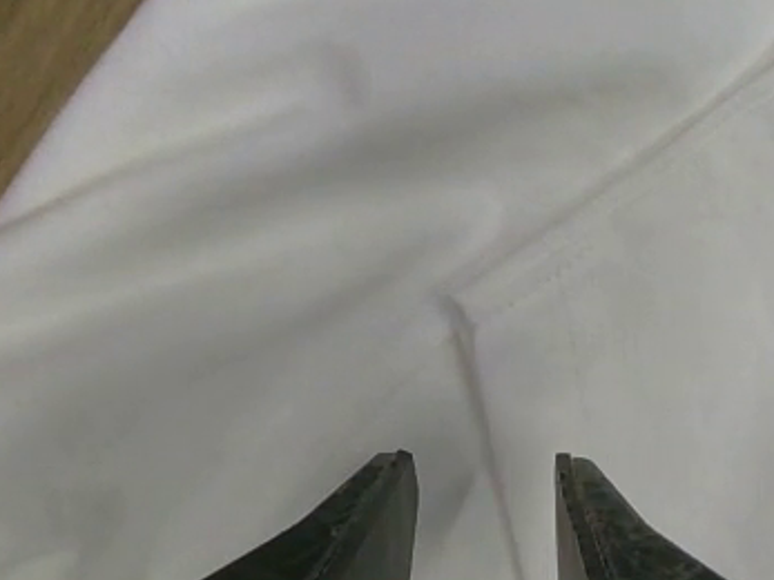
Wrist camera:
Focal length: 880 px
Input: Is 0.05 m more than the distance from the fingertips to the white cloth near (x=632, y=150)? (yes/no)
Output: no
